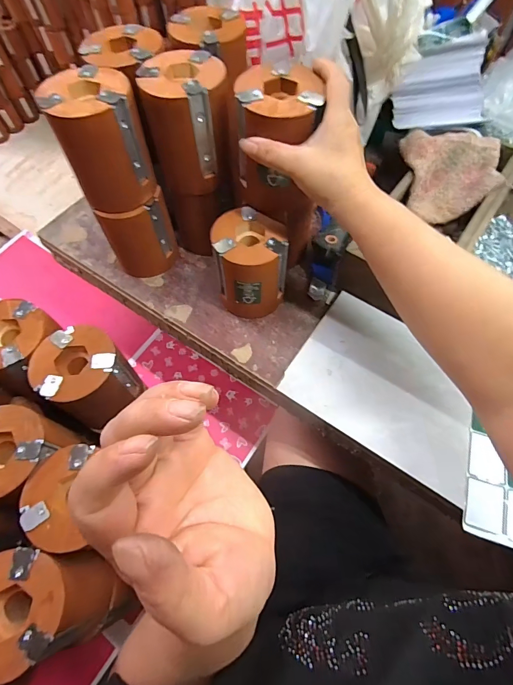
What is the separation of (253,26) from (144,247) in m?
0.26

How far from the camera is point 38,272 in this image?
78.7cm

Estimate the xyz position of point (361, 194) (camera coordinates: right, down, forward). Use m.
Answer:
(0.082, -0.116, 0.285)

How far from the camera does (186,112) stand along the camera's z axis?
320 millimetres

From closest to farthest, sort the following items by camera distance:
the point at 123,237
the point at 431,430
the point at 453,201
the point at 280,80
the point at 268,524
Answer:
the point at 268,524 → the point at 280,80 → the point at 431,430 → the point at 123,237 → the point at 453,201

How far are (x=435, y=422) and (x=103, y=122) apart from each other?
410 mm

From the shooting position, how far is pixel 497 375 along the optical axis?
23.5 centimetres

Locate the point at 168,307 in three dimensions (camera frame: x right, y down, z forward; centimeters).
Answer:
(-10.8, -4.3, 44.8)

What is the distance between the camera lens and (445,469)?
344 mm

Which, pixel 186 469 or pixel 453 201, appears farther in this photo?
pixel 453 201

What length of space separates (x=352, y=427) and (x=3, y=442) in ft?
1.06

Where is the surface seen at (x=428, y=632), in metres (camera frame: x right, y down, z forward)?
(0.098, 0.166, 0.209)

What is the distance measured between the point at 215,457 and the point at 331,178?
23.3 cm

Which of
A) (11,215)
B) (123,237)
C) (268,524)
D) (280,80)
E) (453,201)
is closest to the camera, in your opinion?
(268,524)

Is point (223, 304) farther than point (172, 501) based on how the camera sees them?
Yes

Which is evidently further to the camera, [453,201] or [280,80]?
[453,201]

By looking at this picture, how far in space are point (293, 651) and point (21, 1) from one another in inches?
78.80

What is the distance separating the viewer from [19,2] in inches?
53.02

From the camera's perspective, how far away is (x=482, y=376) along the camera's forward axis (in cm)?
24.3

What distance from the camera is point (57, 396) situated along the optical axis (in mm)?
326

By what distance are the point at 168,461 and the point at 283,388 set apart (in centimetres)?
22.5

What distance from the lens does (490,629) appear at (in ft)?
0.67

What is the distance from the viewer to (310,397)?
376mm
